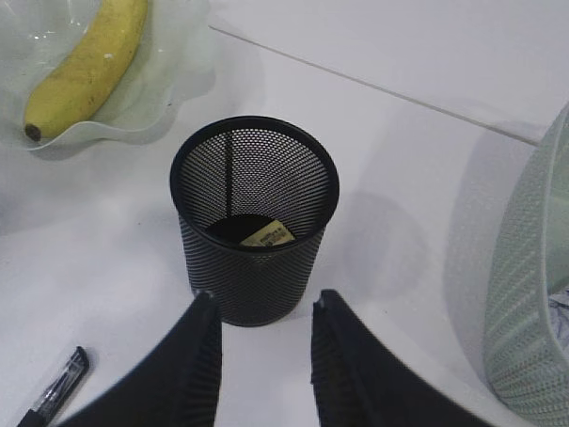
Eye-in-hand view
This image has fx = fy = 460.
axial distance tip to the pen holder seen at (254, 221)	7.5 inches
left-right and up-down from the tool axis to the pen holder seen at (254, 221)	Left by 0.2 inches and down by 2.7 inches
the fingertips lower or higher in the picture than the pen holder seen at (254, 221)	Lower
